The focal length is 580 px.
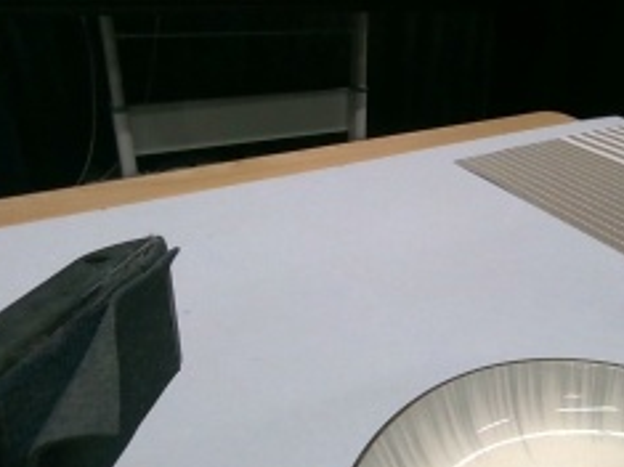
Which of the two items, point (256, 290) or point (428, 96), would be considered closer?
point (256, 290)

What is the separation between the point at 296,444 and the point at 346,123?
180.3 centimetres

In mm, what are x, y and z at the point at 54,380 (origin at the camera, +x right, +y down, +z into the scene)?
(-28, 16, 68)

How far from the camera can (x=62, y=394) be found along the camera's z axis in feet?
0.23

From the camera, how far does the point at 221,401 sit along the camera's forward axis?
0.906ft

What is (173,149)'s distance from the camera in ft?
5.94

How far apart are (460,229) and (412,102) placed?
182.1 centimetres

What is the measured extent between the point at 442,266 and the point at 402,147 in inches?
10.07

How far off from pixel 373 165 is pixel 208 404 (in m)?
0.31

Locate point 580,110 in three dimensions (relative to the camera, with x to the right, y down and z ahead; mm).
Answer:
(645, -298, 1307)

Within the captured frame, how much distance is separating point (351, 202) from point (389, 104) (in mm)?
1721

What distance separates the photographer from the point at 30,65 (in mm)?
1628

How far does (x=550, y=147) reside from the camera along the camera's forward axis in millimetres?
569

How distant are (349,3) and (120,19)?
2.304 feet

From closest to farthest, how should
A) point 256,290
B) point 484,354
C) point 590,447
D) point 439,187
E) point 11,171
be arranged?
1. point 590,447
2. point 484,354
3. point 256,290
4. point 439,187
5. point 11,171

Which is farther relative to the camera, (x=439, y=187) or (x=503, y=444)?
(x=439, y=187)

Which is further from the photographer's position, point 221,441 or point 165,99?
point 165,99

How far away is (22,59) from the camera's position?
1617 millimetres

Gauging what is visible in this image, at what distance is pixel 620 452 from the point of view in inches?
8.44

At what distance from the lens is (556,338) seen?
307mm

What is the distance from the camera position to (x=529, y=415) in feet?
0.73

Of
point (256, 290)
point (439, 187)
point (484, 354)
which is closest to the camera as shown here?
point (484, 354)

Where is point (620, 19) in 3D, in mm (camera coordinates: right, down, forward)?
(659, -461, 1147)
